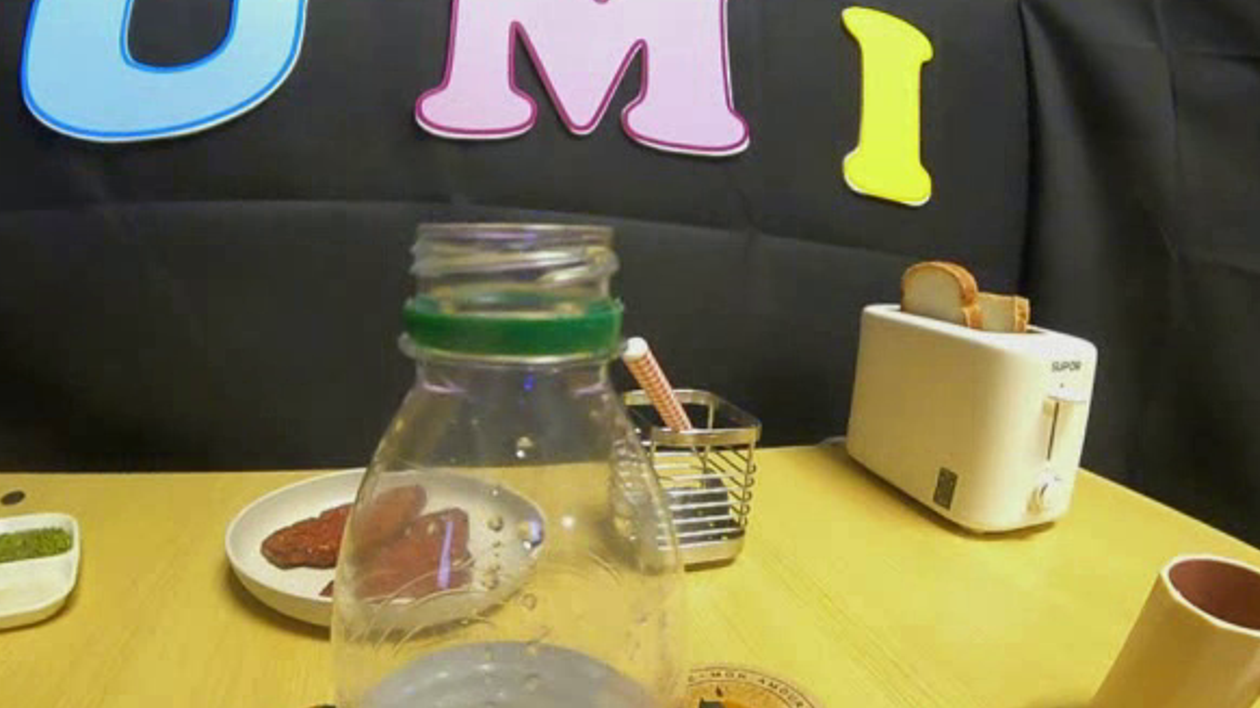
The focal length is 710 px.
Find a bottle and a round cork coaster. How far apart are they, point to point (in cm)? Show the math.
Bottle: pixel (505, 624), depth ~ 9.5 cm
Round cork coaster: pixel (717, 685), depth ~ 29.5 cm
Difference in the image plane ~ 13.3 cm
Depth difference = 29.5 - 9.5 = 20.0 cm
Distance = sqrt(difference in the image plane**2 + depth difference**2) = sqrt(13.3**2 + 20.0**2) = 24.0 cm
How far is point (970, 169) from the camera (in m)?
0.796
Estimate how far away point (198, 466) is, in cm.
60.8
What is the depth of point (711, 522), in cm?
42.1
